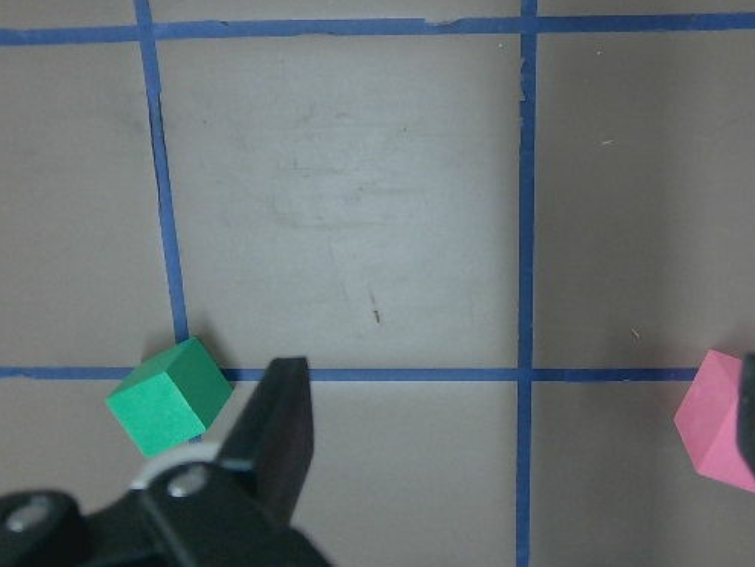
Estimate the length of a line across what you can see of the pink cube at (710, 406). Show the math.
Actual size: about 7.8 cm
Edge pixels: (703, 361), (723, 480)
Apparent size = sqrt((723 - 703)^2 + (480 - 361)^2) = 121 px
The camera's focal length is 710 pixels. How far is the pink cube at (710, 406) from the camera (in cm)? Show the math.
Depth = focal length * actual size / apparent size = 710 * 7.8 / 121 = 45.8 cm
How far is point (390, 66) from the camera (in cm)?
44.4
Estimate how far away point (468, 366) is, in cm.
49.4
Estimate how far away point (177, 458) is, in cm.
46.8
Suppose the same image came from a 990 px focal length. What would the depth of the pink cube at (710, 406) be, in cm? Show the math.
Depth = focal length * actual size / apparent size = 990 * 7.8 / 121 = 63.8 cm
